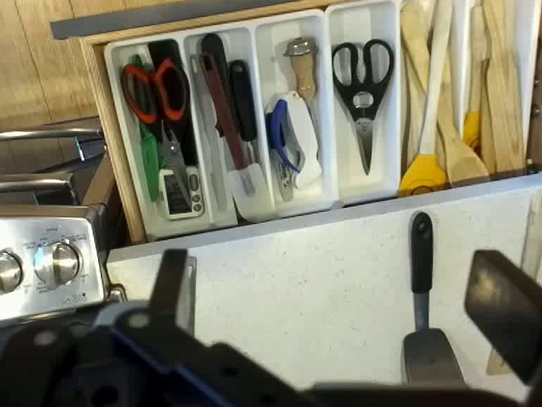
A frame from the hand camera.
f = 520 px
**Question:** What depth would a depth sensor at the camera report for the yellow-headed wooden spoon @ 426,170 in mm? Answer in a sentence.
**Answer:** The photo places the yellow-headed wooden spoon @ 426,170 at a depth of 787 millimetres.

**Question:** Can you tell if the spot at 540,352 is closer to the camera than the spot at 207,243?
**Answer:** yep

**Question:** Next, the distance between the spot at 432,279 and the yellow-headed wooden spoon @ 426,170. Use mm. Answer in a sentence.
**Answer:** Measured in 3D, the distance from the spot at 432,279 to the yellow-headed wooden spoon @ 426,170 is 178 millimetres.

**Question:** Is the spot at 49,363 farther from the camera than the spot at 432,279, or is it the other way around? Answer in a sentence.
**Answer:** Of the spot at 49,363 and the spot at 432,279, the one farther from the camera is the spot at 432,279.

